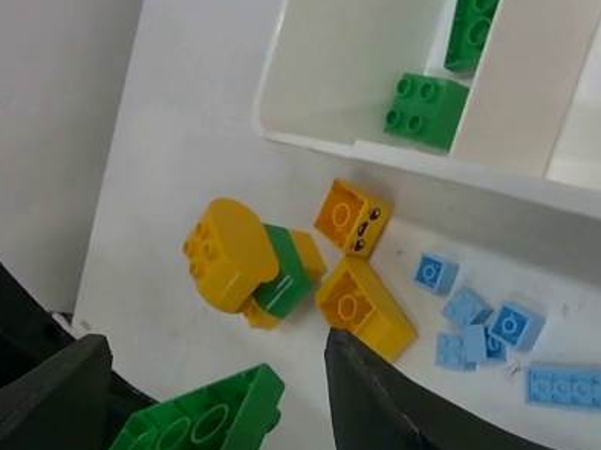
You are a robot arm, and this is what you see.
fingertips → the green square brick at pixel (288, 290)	20.1 cm
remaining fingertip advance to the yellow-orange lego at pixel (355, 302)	10.7 cm
